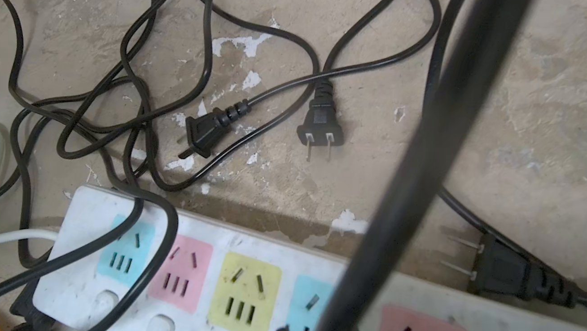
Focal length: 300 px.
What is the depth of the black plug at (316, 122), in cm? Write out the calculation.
Actual size ≈ 2.4 cm
Edge pixels: (298, 127), (336, 118)
Size in pixels = √((336 - 298)² + (127 - 118)²) = 39 px
Distance = focal length · actual size / size in pixels = 300 · 2.4 / 39 = 18.5 cm
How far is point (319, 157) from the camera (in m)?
0.20
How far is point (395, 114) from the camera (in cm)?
18.8
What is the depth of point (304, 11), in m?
0.23
